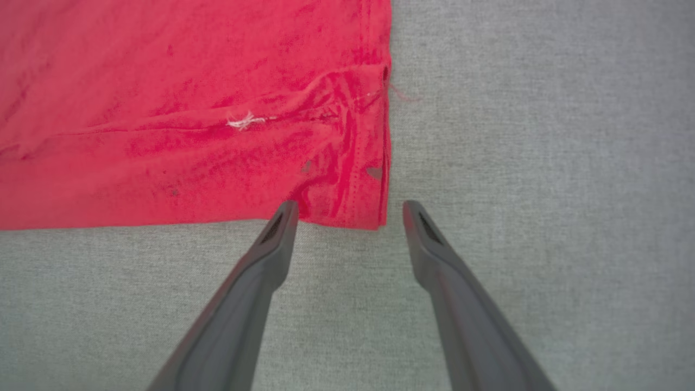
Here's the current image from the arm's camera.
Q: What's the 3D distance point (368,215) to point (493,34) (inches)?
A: 5.0
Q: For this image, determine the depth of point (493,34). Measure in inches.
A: 5.8
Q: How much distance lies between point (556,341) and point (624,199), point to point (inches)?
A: 3.4
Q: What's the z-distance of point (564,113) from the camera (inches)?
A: 5.6
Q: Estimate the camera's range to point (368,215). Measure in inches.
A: 5.2
